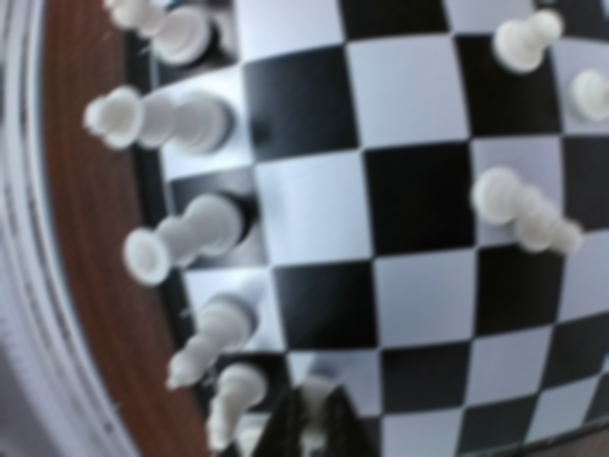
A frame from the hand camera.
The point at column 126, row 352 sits 143mm from the camera.
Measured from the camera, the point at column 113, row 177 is 123mm away.
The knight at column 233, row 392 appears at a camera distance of 95mm.
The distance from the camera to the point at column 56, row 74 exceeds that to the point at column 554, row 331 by 33mm.
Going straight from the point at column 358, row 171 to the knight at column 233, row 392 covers 81mm.
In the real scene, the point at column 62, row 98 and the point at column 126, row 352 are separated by 135mm, point to point.
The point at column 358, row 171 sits 89mm from the camera.
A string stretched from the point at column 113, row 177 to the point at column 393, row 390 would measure 142mm.
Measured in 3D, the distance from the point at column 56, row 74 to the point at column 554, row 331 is 249mm.
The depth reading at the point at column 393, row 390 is 101mm.
